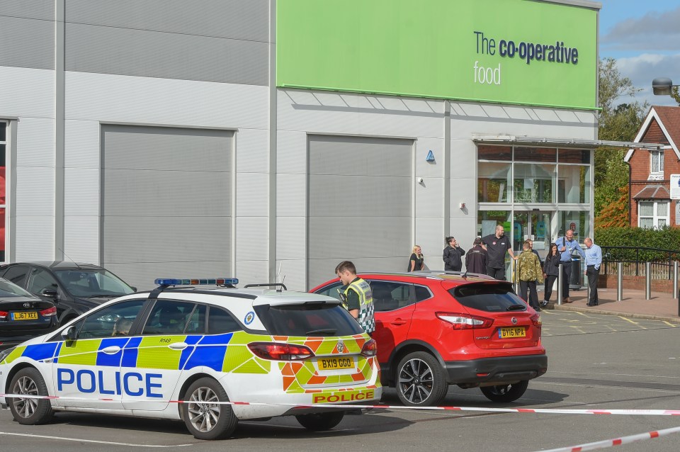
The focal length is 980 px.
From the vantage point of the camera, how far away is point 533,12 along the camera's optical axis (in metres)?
29.0

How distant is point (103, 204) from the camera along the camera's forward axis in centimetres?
2242

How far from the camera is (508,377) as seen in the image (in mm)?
10875

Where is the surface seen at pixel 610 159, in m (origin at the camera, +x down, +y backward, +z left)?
(-4.47, -65.75, -18.22)

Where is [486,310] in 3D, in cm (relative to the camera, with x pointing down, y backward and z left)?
(96, -1105, -167)

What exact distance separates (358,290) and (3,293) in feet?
21.4

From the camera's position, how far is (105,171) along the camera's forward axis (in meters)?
22.5

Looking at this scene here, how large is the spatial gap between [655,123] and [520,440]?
5211 centimetres

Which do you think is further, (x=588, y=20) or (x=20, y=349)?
(x=588, y=20)

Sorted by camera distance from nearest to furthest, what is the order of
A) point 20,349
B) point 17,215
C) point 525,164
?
point 20,349
point 17,215
point 525,164

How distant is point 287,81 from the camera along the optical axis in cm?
2478

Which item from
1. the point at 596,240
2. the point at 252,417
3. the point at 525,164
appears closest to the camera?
the point at 252,417

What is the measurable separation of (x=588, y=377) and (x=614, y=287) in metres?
18.1

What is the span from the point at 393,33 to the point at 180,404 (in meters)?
18.9

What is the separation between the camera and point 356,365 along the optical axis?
9.32 m

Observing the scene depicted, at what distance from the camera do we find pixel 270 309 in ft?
29.8

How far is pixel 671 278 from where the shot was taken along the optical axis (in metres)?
29.1

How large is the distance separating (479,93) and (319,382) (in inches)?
799

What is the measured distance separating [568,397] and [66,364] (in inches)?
238

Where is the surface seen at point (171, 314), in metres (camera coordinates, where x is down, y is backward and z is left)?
(0.86, -9.47, 1.64)

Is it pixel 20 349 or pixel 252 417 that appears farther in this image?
pixel 20 349

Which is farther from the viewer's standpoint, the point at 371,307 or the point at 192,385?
the point at 371,307

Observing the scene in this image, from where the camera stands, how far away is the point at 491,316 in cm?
1095
